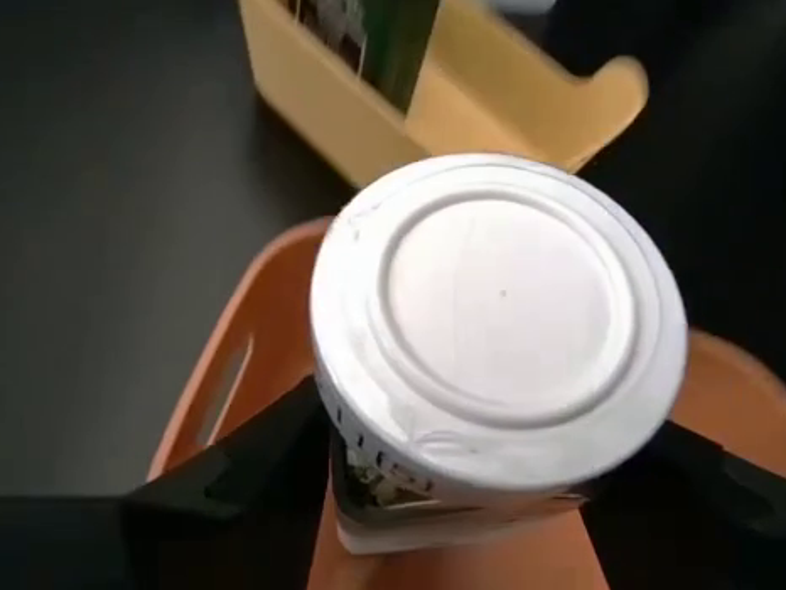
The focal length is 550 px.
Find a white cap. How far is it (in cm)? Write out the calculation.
Location: (500, 314)
Endpoints: (314, 345), (679, 306)
Apparent size = √((679 - 314)² + (345 - 306)²) = 367 px
Physical size ≈ 4.7 cm
Depth = focal length · physical size / apparent size = 550 · 4.7 / 367 = 7.0 cm
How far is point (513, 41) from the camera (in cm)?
25.1
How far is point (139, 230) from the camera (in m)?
0.210
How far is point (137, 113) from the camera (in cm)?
23.7
